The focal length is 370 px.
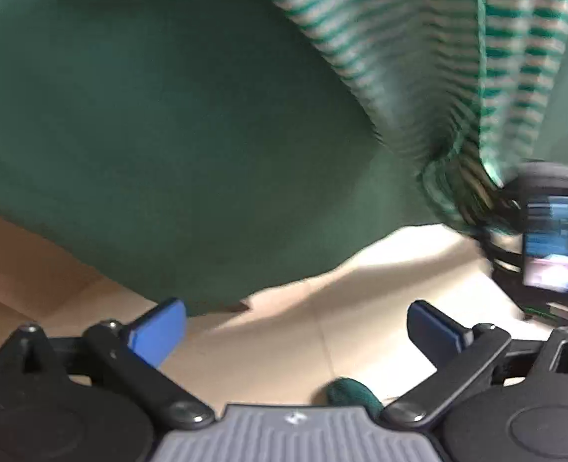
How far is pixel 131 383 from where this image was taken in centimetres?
6.9

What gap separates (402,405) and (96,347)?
0.071 m

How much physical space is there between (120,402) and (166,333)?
0.055 metres

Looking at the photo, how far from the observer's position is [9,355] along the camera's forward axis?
73 mm

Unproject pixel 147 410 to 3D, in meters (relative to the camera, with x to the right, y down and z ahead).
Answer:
(-0.027, 0.035, 0.064)

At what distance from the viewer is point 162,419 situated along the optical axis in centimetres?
6.1

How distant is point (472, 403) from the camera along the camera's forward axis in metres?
0.060

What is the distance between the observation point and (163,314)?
11.5 cm

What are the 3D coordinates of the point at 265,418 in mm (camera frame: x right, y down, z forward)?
(-3, 33, 60)

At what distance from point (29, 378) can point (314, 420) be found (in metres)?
0.060

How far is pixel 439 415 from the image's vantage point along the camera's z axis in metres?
0.061

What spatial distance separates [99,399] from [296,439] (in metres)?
0.038

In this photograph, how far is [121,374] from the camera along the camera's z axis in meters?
0.072

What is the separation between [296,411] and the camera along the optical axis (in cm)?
6.2

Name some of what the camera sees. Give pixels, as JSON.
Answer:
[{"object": "lit phone-like screen", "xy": [558, 244]}]
